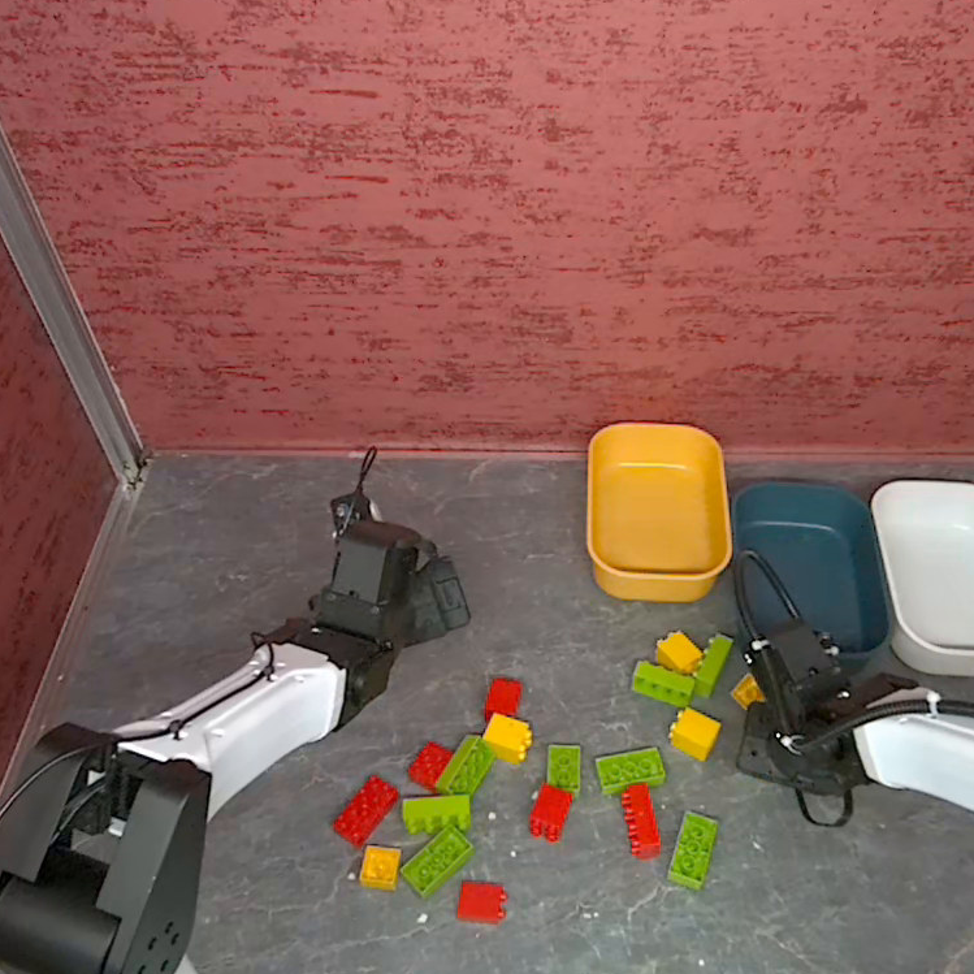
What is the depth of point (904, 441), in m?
1.272
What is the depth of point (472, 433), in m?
1.253
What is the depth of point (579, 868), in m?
0.896
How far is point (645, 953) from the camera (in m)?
0.845
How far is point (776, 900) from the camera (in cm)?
87.6
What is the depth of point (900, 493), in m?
1.136
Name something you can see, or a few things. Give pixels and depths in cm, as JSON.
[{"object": "small orange lego brick", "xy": [380, 869], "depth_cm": 88.4}]
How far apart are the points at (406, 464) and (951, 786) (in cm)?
81.3
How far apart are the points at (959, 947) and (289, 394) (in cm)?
95.6
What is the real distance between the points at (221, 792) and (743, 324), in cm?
80.7
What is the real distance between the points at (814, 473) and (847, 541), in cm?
13.8
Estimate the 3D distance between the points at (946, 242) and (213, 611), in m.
0.918
